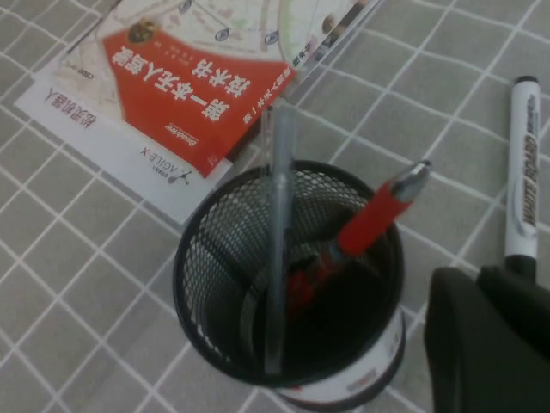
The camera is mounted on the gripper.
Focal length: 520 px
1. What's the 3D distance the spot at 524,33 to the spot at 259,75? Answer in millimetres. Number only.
172
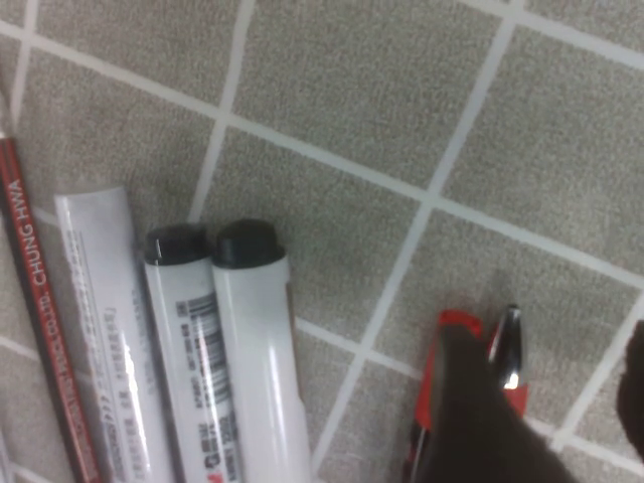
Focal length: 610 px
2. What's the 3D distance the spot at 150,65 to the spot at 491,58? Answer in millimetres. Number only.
72
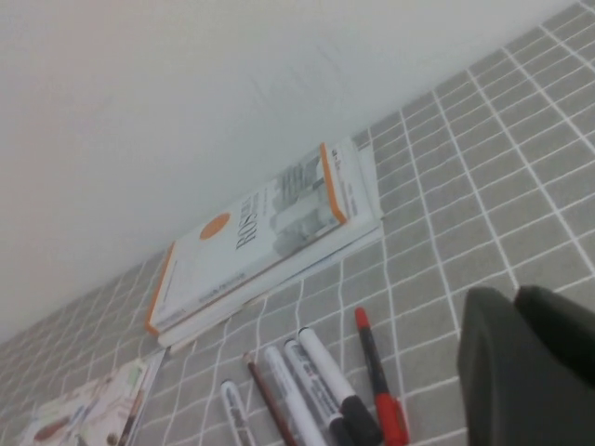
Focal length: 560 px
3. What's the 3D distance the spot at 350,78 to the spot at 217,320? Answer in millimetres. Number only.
362
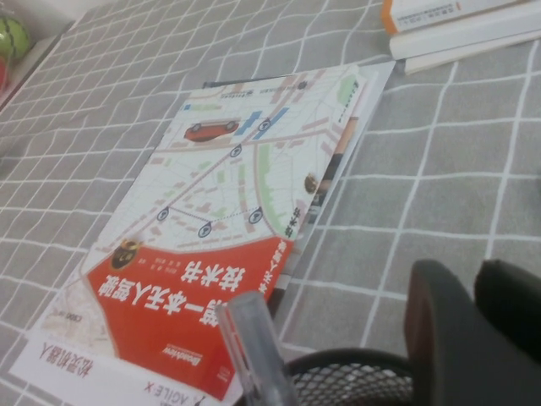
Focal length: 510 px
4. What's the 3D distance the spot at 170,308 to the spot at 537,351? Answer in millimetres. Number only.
245
